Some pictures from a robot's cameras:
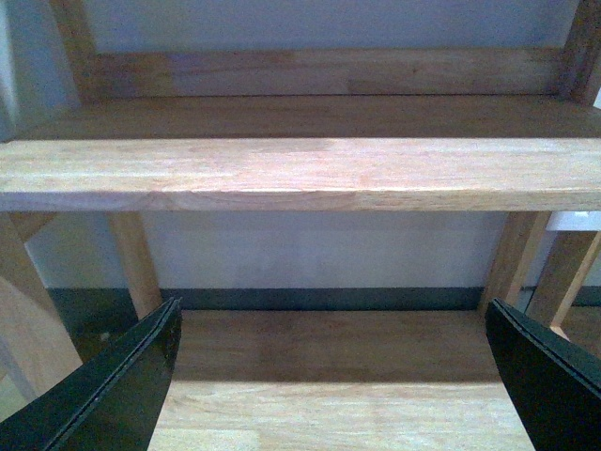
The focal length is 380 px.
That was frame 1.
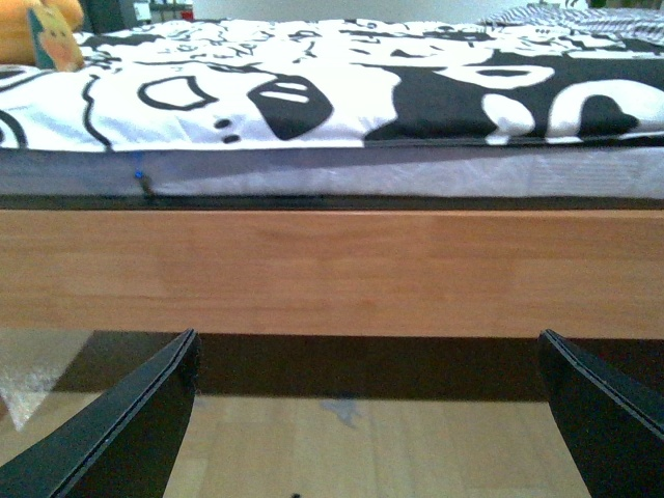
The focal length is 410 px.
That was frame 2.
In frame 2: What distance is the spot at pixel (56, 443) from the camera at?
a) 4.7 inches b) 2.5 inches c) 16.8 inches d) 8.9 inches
b
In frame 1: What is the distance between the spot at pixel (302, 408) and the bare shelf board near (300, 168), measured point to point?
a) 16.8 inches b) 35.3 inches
a
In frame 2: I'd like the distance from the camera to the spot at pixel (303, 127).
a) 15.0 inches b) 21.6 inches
a
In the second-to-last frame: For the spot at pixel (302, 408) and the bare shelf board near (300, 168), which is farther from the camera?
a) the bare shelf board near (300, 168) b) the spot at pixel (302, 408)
b
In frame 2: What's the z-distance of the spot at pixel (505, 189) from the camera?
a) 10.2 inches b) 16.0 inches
b
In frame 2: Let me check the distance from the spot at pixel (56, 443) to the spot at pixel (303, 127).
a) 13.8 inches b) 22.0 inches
a
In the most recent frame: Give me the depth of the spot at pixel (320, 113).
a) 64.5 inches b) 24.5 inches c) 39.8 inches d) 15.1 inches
d
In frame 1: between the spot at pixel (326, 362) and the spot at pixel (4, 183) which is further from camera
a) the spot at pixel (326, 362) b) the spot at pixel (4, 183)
a
